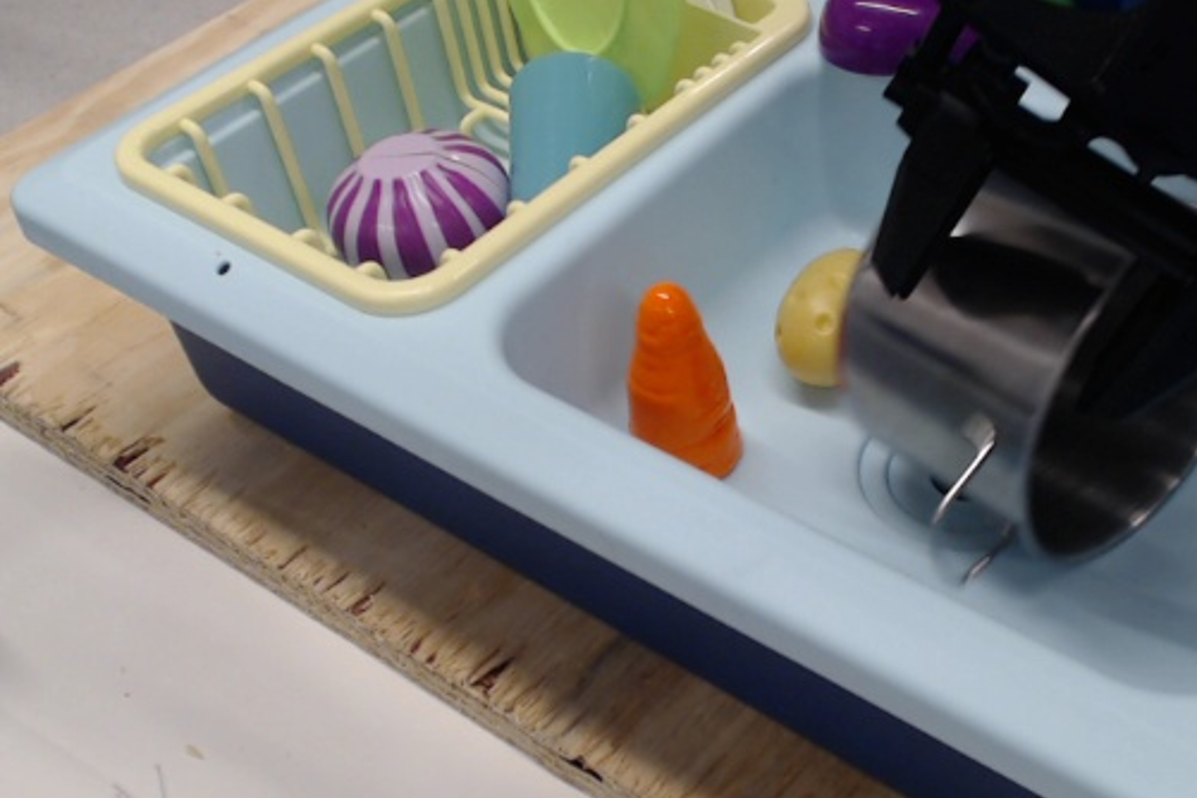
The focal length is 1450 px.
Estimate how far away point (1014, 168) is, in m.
0.301
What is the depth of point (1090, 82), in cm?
28.1
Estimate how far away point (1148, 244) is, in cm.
30.0
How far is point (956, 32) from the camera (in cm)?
28.9
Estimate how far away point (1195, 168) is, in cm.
27.8
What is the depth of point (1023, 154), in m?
0.298
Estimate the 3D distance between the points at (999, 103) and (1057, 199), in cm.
2.3
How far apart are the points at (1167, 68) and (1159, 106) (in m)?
0.008
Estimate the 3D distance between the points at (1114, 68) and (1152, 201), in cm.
3.4
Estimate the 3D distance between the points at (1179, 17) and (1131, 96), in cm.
1.8
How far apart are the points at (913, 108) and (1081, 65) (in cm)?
3.6
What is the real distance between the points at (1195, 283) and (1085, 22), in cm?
5.8
